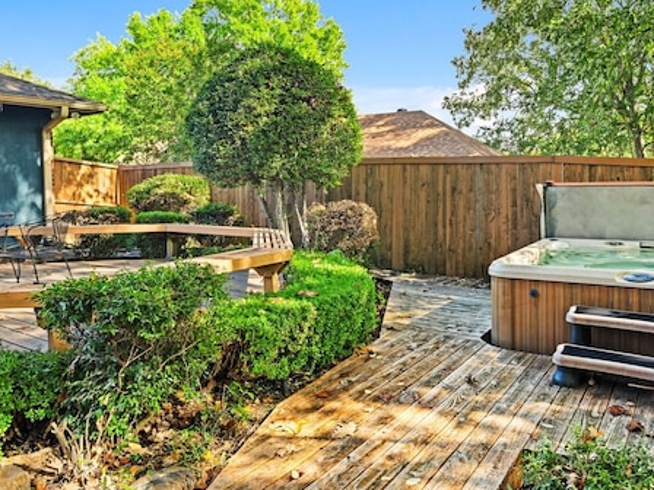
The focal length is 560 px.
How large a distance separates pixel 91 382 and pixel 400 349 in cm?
241

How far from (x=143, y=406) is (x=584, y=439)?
194 cm

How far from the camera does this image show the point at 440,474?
2.36 metres

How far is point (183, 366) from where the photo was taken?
8.71 feet

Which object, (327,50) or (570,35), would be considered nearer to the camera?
(570,35)

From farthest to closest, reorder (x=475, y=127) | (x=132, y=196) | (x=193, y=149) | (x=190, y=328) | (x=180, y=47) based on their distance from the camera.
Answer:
1. (x=180, y=47)
2. (x=475, y=127)
3. (x=132, y=196)
4. (x=193, y=149)
5. (x=190, y=328)

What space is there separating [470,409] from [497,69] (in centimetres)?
1028

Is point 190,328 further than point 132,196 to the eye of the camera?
No

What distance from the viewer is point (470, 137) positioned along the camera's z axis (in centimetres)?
1435

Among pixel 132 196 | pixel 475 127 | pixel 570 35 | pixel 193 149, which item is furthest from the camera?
pixel 475 127

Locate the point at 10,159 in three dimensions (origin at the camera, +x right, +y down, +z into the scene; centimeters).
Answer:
(-432, -118, 780)

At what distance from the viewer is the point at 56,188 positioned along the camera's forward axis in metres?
10.6

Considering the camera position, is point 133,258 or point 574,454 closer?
point 574,454

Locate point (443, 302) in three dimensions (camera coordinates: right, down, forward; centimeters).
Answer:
(124, 61, 589)

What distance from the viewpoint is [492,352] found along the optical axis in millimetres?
4183

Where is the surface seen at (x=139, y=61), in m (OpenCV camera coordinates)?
(-6.32, -6.20, 18.96)

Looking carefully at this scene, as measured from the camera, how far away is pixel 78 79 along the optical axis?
2350 centimetres

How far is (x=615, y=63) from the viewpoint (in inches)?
291

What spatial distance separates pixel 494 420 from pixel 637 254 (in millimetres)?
3414

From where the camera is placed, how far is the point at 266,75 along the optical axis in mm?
6013

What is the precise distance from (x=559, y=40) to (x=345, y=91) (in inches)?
148

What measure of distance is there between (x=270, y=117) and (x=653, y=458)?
4686 mm

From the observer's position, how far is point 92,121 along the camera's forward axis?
2043cm
